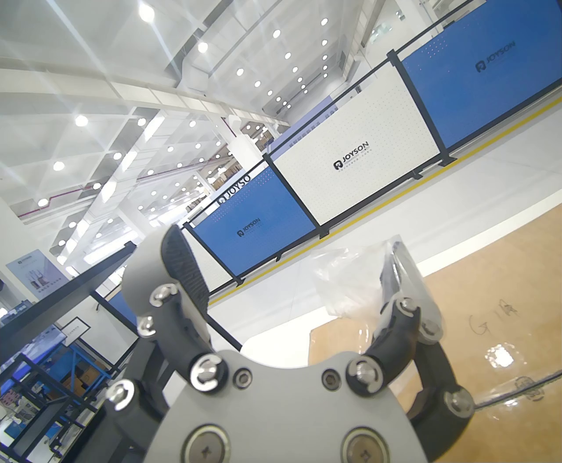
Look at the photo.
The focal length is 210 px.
How far off is point <243, 275> from whoever took this picture? Answer in a sentence.
Point <243, 275> sits about 3.15 m away.

Of point <508, 209> and point <175, 156>, which has the smaller depth? Answer in a sentence.
The closer one is point <508, 209>.

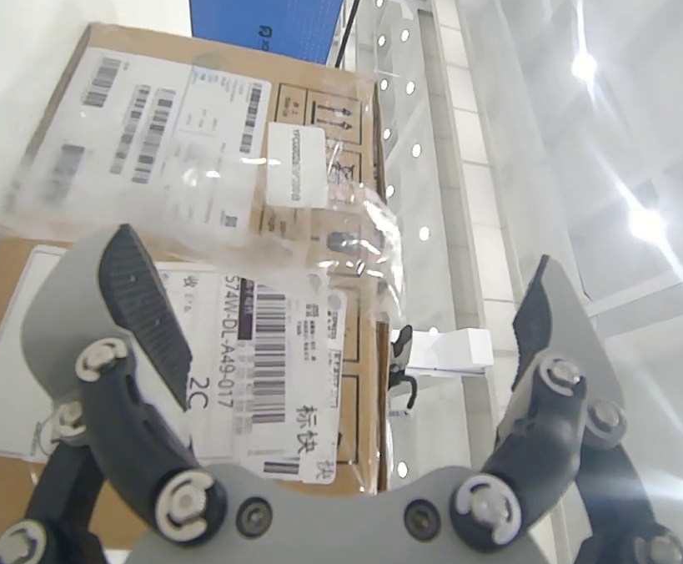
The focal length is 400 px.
How far off is point <306, 143> from whoever took this picture? Answer in a sentence.
Point <306, 143> sits about 0.20 m away.

Of point <63, 134> and point <548, 385>, which has the smaller depth? Answer in a sentence.
The closer one is point <548, 385>.

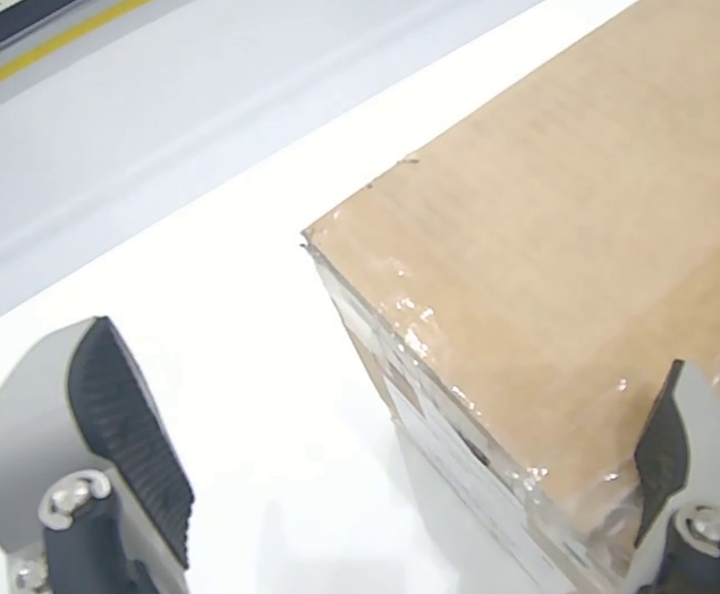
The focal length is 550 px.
How far off is point <641, 492> from whoever took this picture? Answer in a sentence.
Point <641, 492> sits about 0.11 m away.

Of point <561, 193> and point <37, 60>, which has the smaller depth? Answer in a sentence.
The closer one is point <561, 193>.

